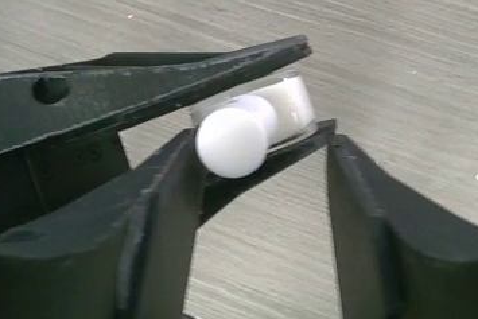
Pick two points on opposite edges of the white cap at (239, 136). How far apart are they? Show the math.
Physical size: about 1.6 cm
Endpoints: (214, 111), (263, 161)
Size in the image = sqrt((263 - 214)^2 + (161 - 111)^2) = 70 px
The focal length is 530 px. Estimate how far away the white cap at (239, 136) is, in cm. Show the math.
Distance from the camera = focal length * physical size / size in the image = 530 * 1.6 / 70 = 12.1 cm
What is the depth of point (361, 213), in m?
0.097
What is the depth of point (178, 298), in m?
0.127
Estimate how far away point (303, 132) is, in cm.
16.0
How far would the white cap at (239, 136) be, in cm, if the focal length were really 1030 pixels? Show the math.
Distance from the camera = focal length * physical size / size in the image = 1030 * 1.6 / 70 = 23.5 cm
